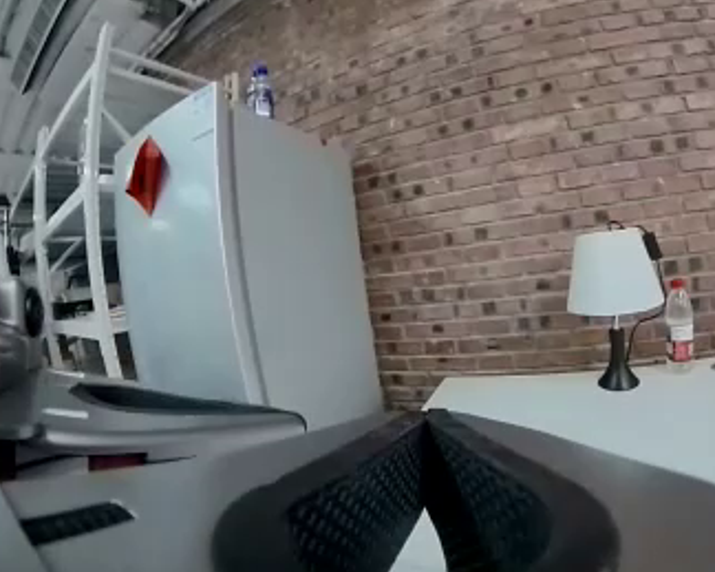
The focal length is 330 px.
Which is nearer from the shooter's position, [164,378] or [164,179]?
[164,179]

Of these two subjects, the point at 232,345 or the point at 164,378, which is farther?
the point at 164,378

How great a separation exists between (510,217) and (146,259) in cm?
98.2

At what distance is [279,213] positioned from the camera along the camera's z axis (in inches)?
30.51

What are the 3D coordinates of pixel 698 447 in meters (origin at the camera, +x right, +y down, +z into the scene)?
(0.505, 0.274, 0.332)

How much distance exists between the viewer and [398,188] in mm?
1068

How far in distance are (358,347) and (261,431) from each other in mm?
927

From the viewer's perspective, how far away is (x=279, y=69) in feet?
4.194

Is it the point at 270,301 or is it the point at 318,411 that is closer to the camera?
the point at 270,301

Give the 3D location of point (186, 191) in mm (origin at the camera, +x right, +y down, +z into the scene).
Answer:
(-366, -190, 674)

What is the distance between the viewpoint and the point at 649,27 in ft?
1.844

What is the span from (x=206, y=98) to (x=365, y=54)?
2.368 ft

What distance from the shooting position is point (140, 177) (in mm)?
730

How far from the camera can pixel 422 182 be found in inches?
40.19

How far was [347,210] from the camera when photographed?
104.8 cm

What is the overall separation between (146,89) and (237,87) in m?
0.381

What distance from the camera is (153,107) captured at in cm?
120.1

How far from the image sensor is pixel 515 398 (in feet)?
2.314

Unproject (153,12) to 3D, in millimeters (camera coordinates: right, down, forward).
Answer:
(-1172, -1393, 1370)

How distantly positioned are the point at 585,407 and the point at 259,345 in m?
0.684

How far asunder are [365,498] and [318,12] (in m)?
1.596
